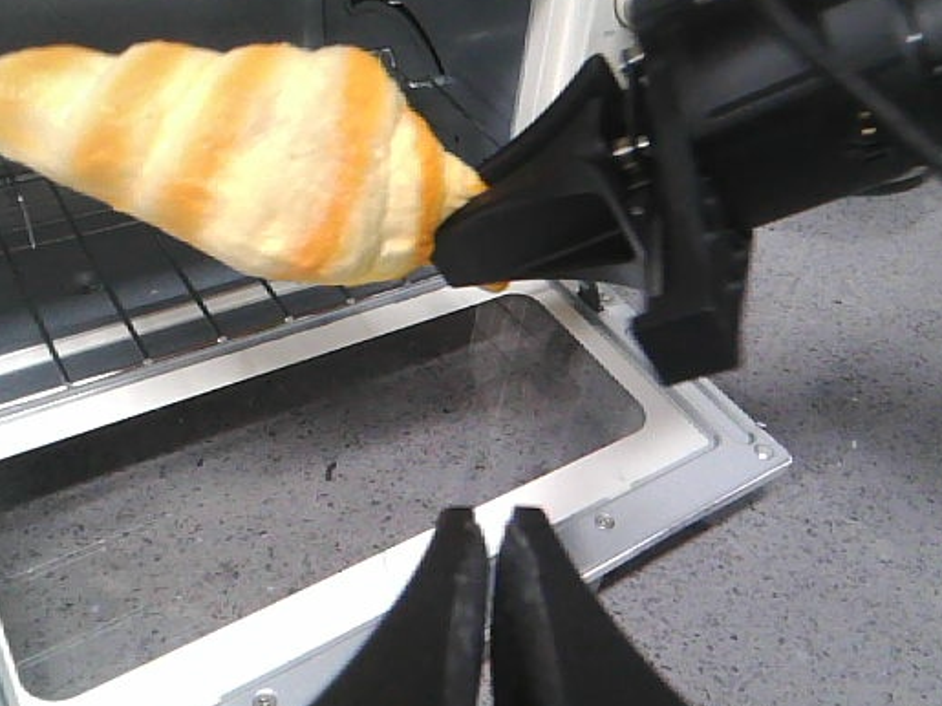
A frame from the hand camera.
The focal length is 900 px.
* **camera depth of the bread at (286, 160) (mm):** 223
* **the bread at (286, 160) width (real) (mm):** 51
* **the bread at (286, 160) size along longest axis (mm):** 115
